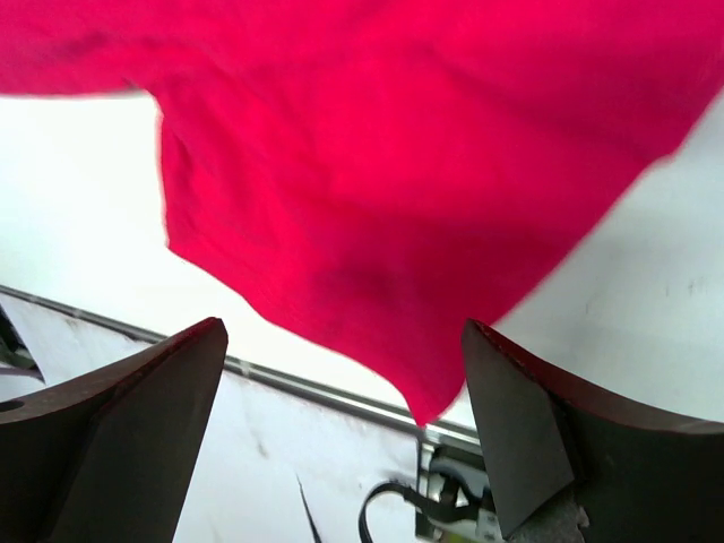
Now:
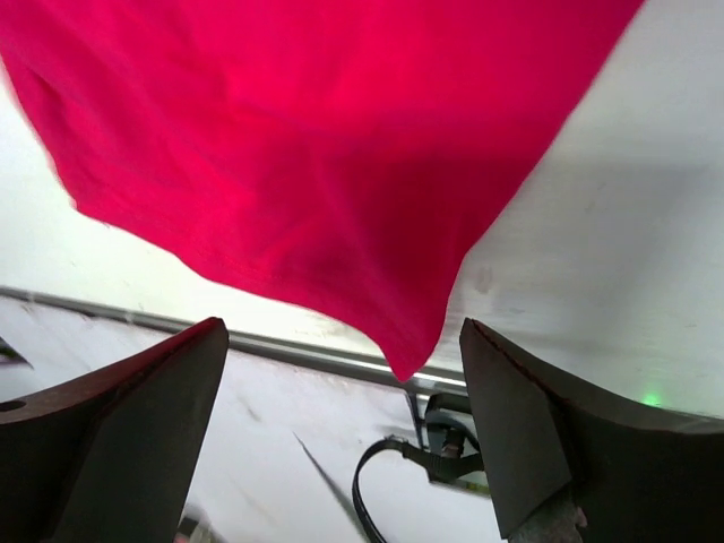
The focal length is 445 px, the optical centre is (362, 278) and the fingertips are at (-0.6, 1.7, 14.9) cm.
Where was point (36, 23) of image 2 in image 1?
[200, 115]
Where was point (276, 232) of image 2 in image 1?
[339, 288]
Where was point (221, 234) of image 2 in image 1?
[292, 287]
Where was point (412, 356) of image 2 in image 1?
[430, 401]
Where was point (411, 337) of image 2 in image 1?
[435, 389]
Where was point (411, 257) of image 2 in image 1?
[447, 322]
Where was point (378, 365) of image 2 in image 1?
[397, 415]
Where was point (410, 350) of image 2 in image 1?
[429, 394]
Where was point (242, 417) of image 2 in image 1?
[250, 452]
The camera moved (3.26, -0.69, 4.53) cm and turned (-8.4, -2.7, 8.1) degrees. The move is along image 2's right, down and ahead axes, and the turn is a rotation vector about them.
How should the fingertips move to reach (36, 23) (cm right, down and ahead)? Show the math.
Same point in image 1: (200, 115)
Lens distortion: small
With the camera's turn undone = (200, 115) rotated by (8.4, 2.7, -8.1) degrees = (187, 65)
Shift in x = 187 - 36 = 151 px
Pixels from centre = 187 - 362 = -175 px
Depth = (focal length * move right - pixels from centre * move ahead) / shift = (445 * 3.26 - (-175) * 4.53) / 151 = (1450.7 - (-792.75)) / 151 = 2243.45 / 151 = 14.9 cm
Right of the camera: about -11.1 cm
Down from the camera: about -8.7 cm
From the fingertips = (right, down, depth) - fingertips = (-11.1, -8.7, 14.9) - (-0.6, 1.7, 14.9) = (-10.5, -10.4, 0.0) cm
Between the fingers? no
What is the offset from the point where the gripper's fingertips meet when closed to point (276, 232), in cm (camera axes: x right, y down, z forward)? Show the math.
Same point in image 1: (339, 288)
Lens distortion: small
With the camera's turn undone = (339, 288) rotated by (8.4, 2.7, -8.1) degrees = (357, 224)
Shift in x = 357 - 276 = 81 px
Pixels from centre = 357 - 362 = -5 px
Depth = (focal length * move right - pixels from centre * move ahead) / shift = (445 * 3.26 - (-5) * 4.53) / 81 = (1450.7 - (-22.65)) / 81 = 1473.35 / 81 = 18.2 cm
Right of the camera = (x - centre x) * depth / focal length = (276 - 362) * 18.2 / 445 = -3.5 cm
Down from the camera = (y - centre y) * depth / focal length = (232 - 278) * 18.2 / 445 = -1.9 cm
From the fingertips = (right, down, depth) - fingertips = (-3.5, -1.9, 18.2) - (-0.6, 1.7, 14.9) = (-2.9, -3.6, 3.3) cm
Between the fingers? no
